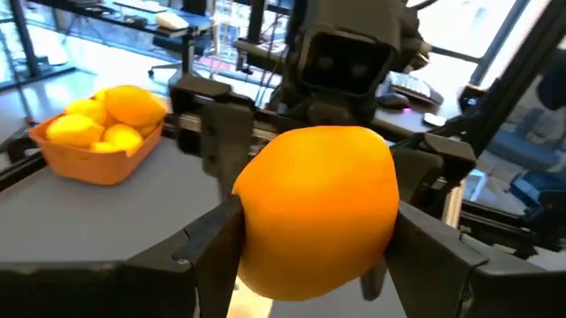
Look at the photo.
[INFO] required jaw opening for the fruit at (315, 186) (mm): 47
